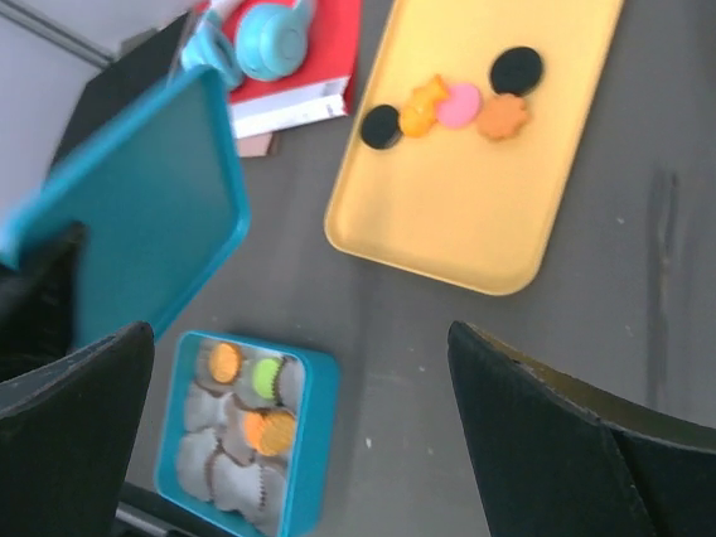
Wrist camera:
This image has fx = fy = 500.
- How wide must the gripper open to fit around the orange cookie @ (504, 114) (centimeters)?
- about 4.3 centimeters
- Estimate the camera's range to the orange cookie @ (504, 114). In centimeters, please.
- about 43.7 centimeters
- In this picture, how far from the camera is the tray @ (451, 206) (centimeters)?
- about 46.4 centimeters
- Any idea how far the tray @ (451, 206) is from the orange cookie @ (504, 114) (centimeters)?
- about 9.3 centimeters
